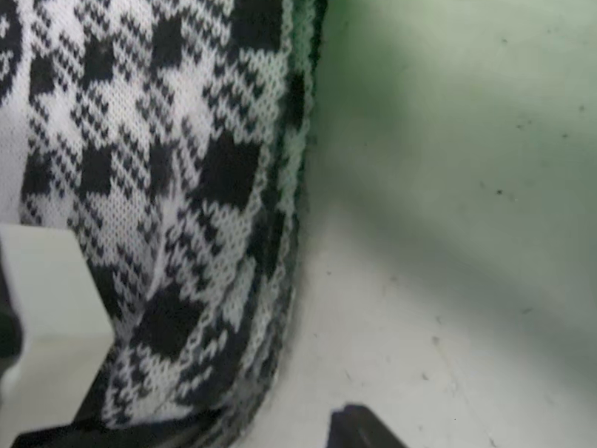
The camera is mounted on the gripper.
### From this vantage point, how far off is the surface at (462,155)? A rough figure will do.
About 19 cm.

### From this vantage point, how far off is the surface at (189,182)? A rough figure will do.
About 16 cm.

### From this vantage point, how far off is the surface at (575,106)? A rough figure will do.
About 18 cm.

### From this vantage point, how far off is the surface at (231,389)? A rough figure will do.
About 19 cm.

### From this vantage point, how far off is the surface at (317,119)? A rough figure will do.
About 21 cm.

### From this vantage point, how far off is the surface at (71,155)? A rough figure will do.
About 18 cm.

